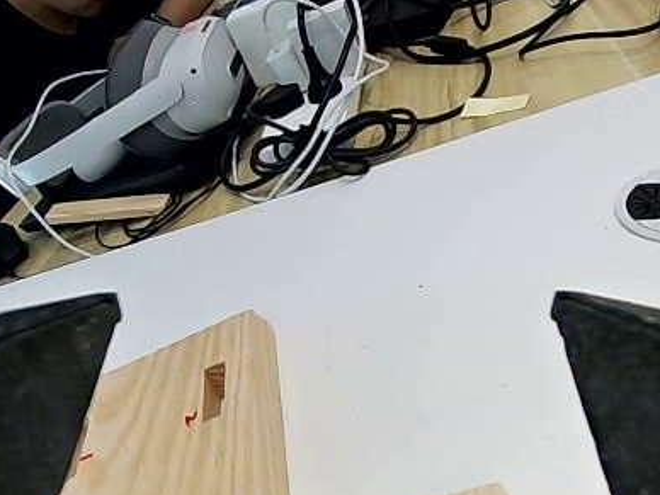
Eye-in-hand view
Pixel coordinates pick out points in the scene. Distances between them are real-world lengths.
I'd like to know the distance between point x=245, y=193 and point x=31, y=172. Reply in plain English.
The actual distance between point x=245, y=193 and point x=31, y=172 is close to 230 mm.
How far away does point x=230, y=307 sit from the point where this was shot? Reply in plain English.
Along the camera's viewing axis, point x=230, y=307 is 355 mm out.
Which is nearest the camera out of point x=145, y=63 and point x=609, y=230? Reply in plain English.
Looking at point x=145, y=63 and point x=609, y=230, what sits nearer the lens is point x=609, y=230.
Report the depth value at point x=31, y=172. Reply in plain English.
The camera is separated from point x=31, y=172 by 533 mm.
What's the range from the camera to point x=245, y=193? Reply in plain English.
Looking through the camera, point x=245, y=193 is about 485 mm away.
